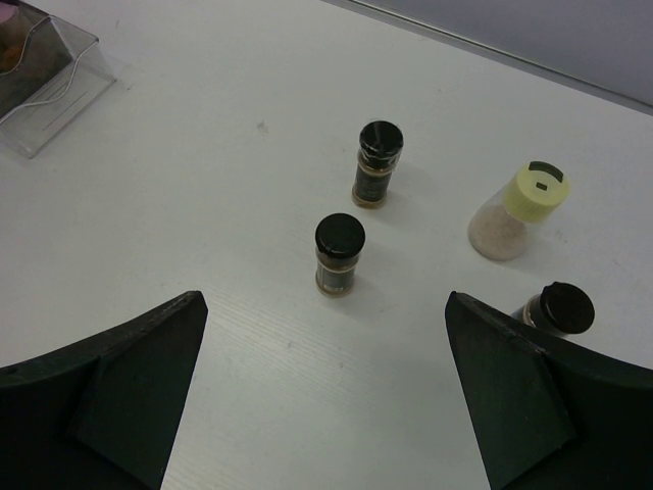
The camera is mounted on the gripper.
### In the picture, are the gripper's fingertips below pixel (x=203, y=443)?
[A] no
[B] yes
A

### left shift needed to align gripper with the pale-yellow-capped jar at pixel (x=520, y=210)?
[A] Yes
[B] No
B

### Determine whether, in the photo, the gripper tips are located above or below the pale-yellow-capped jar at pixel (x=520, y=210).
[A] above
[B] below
B

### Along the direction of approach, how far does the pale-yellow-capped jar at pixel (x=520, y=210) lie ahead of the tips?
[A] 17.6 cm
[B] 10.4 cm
A

